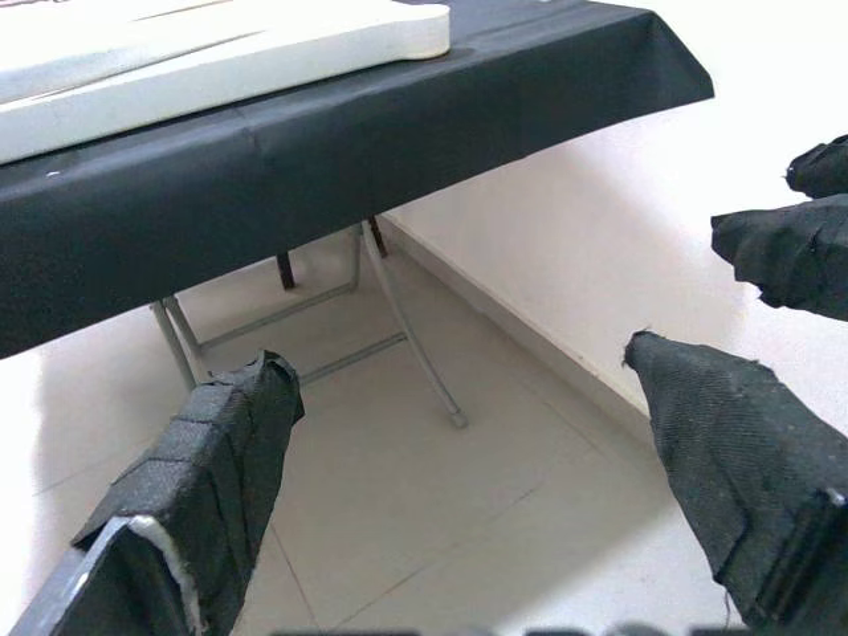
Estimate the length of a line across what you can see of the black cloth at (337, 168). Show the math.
Physical size ≈ 12.6 cm
Endpoints: (306, 85), (356, 220)
Apparent size = √((356 − 306)² + (220 − 85)²) = 144 px
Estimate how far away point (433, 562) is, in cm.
87.9
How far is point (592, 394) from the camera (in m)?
1.03
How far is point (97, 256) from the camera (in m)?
0.41
